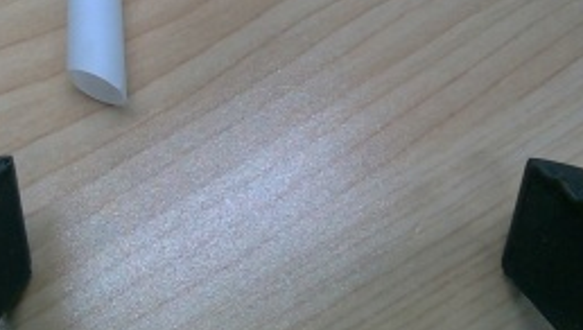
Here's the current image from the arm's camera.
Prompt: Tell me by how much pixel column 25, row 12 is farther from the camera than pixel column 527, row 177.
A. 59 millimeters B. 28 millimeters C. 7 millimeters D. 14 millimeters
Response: B

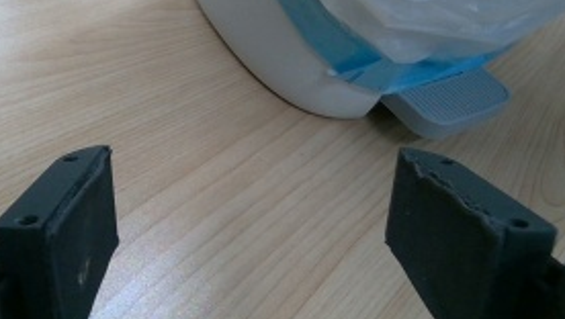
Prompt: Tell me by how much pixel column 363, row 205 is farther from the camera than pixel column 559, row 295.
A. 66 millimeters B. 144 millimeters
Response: B

